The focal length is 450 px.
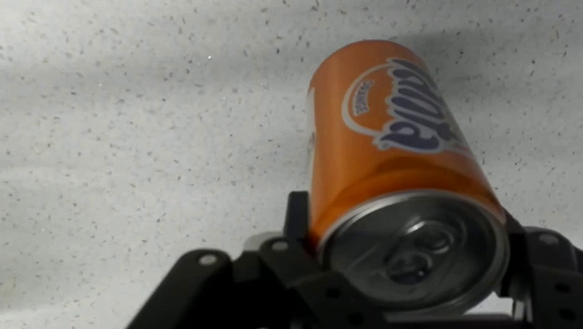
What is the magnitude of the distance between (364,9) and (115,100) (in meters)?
0.145

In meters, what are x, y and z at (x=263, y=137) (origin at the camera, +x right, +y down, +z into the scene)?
(-0.017, -0.016, 0.276)

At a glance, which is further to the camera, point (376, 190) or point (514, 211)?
point (514, 211)

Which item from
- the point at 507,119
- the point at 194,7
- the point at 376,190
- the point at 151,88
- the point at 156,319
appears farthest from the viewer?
the point at 507,119

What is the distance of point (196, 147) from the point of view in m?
0.275

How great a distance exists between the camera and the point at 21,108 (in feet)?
0.835

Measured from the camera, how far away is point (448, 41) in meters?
0.254

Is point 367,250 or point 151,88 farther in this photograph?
point 151,88

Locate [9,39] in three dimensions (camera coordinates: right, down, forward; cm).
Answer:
(-14.3, -6.4, 23.5)

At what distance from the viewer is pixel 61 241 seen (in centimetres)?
30.4

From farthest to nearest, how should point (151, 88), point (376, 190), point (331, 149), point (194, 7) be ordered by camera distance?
point (151, 88), point (194, 7), point (331, 149), point (376, 190)

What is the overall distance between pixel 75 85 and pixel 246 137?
0.097 meters

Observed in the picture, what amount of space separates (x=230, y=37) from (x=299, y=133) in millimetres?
69

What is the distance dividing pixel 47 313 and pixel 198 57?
8.96 inches

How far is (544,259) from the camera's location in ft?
0.367

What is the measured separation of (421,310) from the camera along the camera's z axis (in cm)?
14.5

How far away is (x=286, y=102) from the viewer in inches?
10.44

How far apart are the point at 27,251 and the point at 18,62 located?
0.434 feet

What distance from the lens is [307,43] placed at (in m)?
0.248

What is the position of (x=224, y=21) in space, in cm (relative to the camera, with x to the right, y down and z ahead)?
(-3.5, -7.4, 23.9)

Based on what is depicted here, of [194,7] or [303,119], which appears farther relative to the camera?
[303,119]

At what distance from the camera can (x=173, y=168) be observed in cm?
28.2
